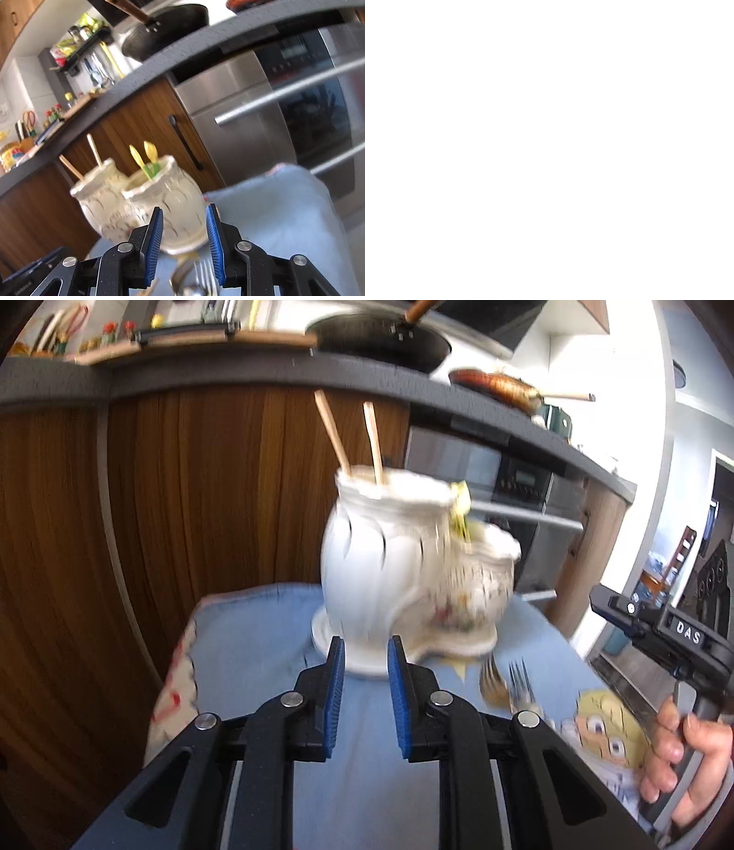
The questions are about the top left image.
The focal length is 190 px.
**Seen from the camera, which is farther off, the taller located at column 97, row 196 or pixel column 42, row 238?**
pixel column 42, row 238

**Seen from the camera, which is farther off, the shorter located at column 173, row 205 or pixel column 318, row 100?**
pixel column 318, row 100

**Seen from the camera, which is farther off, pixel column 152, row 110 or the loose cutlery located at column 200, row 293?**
pixel column 152, row 110

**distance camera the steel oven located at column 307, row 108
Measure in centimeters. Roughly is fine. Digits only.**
37

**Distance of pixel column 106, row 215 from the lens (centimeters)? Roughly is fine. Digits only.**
22

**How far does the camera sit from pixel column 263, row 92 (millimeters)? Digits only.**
381

